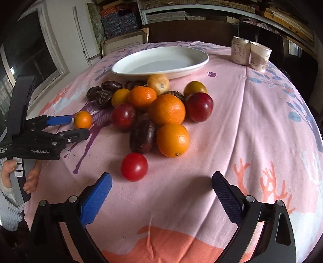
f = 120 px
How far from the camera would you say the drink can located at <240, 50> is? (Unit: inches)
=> 9.8 inches
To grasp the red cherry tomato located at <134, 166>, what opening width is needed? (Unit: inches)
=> 1.2 inches
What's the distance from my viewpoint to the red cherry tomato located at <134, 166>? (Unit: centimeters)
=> 11.2 centimeters
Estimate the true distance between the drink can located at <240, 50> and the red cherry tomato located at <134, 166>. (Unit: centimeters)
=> 41.1 centimeters
